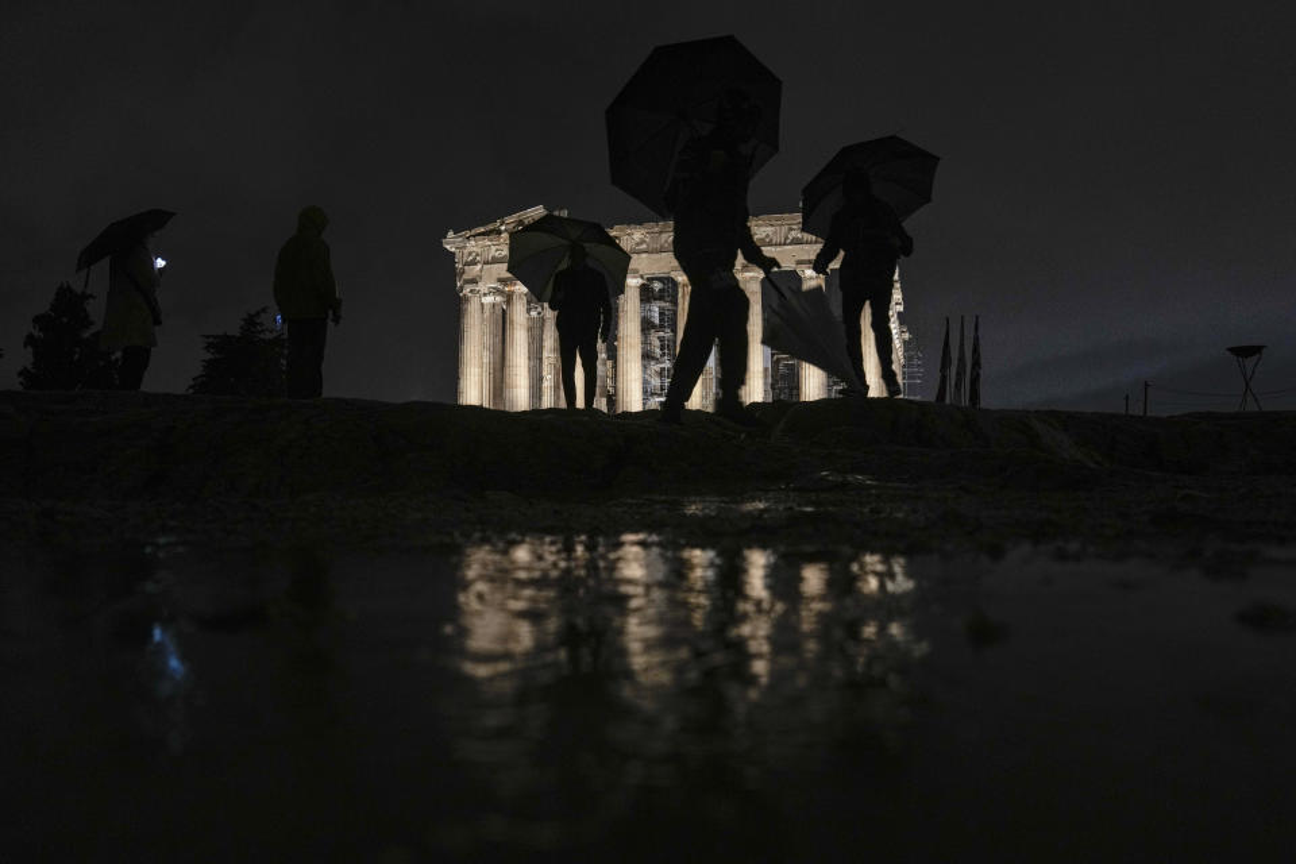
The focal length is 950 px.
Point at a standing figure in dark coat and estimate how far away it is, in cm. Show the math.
Location: (716, 255)
Endpoints: (718, 412), (726, 93)
Size in the image = sqrt((726 - 718)^2 + (412 - 93)^2) = 319 px
Physical size: about 163.4 cm
Distance = focal length * physical size / size in the image = 950 * 163.4 / 319 = 486.6 cm
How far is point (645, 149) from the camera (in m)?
5.531
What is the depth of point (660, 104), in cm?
537.7
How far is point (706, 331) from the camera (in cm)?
493.6
